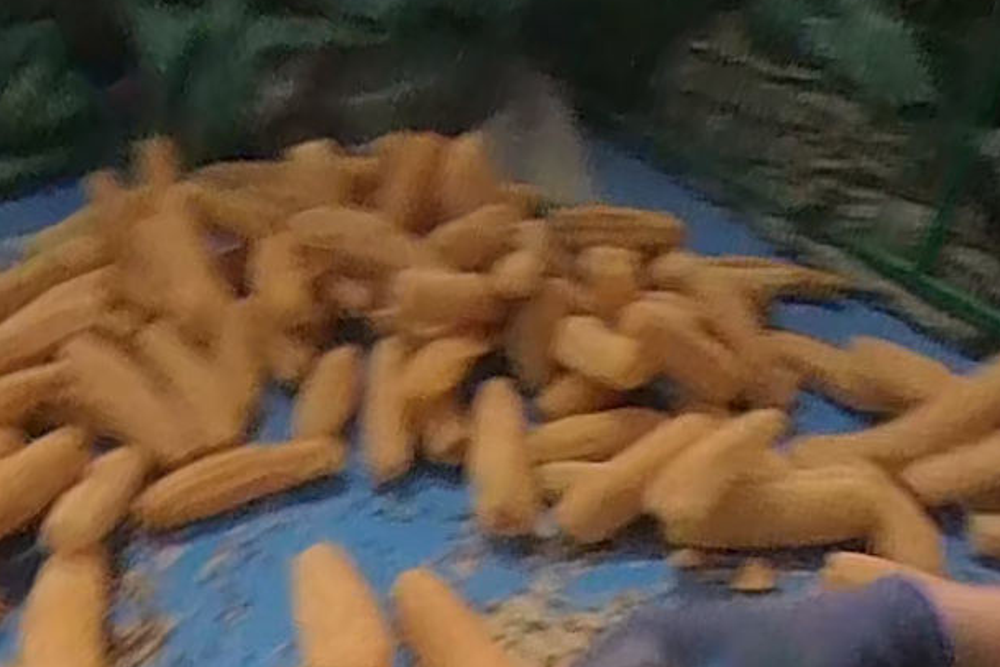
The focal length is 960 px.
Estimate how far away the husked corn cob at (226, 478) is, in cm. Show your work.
Edges: (131, 514), (344, 444)
Physical size: about 27.9 cm
Size in pixels = sqrt((344 - 131)^2 + (514 - 444)^2) = 224 px
Distance = focal length * physical size / size in pixels = 960 * 27.9 / 224 = 119.6 cm
